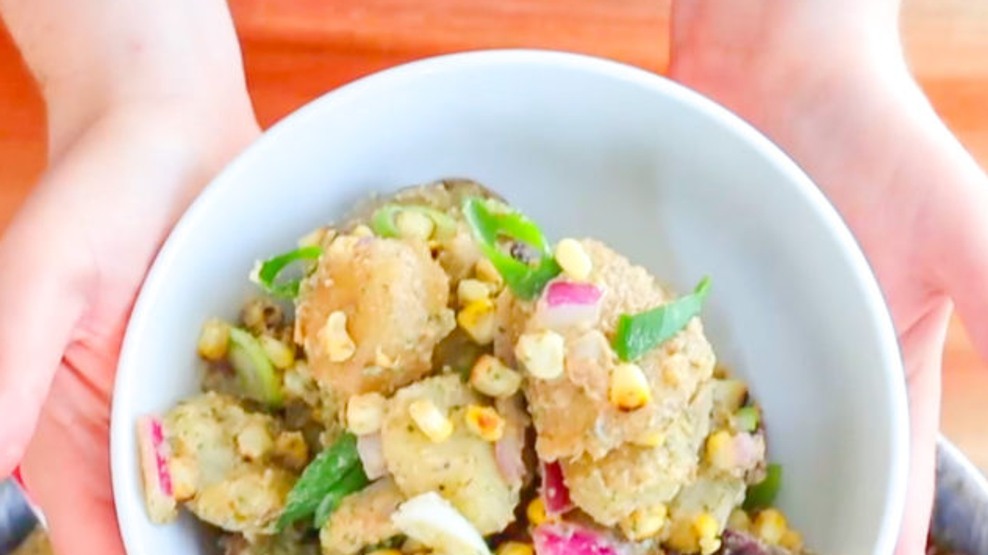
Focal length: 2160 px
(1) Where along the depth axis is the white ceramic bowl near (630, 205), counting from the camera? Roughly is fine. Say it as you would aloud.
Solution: Fifty-one centimetres
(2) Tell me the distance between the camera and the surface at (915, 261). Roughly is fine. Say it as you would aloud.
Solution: Forty-nine centimetres
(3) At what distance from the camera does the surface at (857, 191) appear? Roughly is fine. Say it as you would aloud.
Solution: Fifty-one centimetres
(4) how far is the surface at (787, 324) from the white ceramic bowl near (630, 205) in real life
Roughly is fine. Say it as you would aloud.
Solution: Five centimetres
